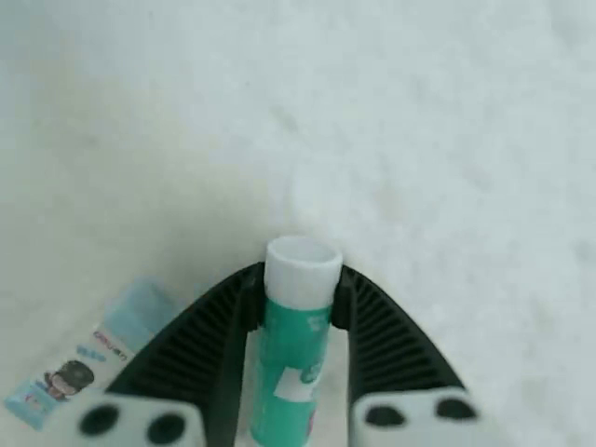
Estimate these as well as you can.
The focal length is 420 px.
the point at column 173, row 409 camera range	78 mm
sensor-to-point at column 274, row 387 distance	128 mm
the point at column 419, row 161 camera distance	135 mm
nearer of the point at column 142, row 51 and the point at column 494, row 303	The point at column 142, row 51
